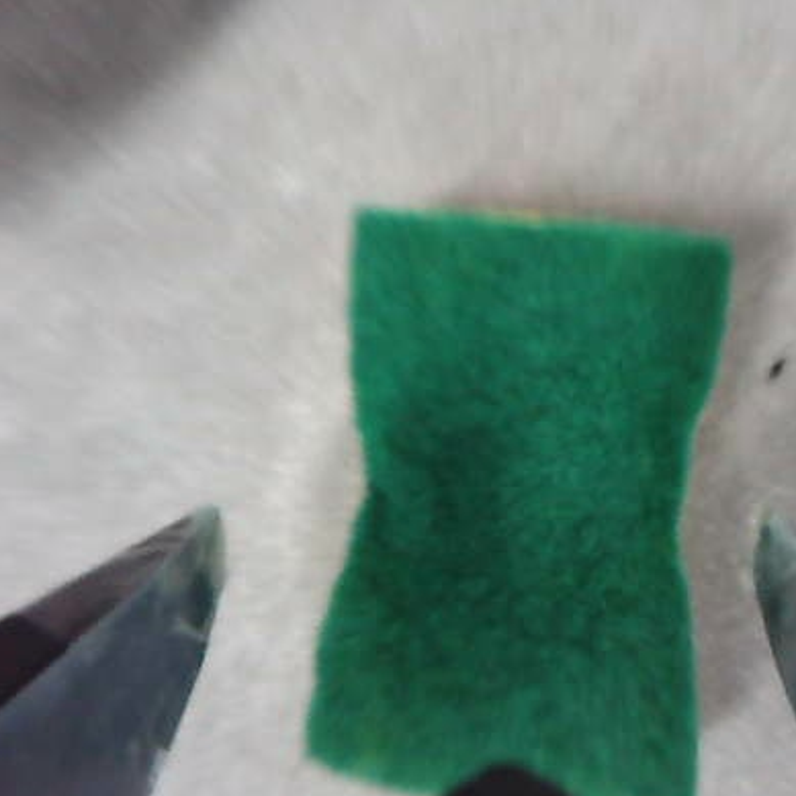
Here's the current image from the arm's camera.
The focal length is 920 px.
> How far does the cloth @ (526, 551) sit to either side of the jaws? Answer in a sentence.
It comes to 0.6 cm to the right.
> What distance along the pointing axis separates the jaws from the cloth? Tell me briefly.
About 2.2 cm along the axis.
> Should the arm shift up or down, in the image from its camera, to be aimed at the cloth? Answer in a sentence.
Shift down.
